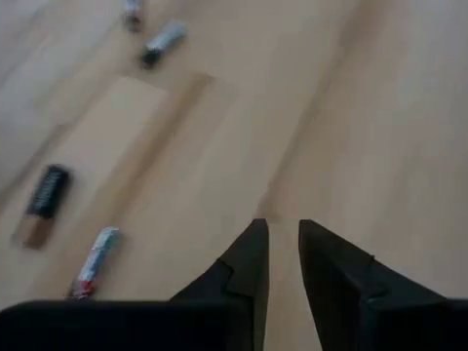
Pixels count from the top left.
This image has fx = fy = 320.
Q: what's the forward distance to the dark-and-copper battery from the fingertips along the tool axis
Use a full sentence.
A: The fingertips would draw level with the dark-and-copper battery after a forward move of 6.6 cm.
Q: Would lining up on the dark-and-copper battery mean heading right? Answer yes or no.
A: No
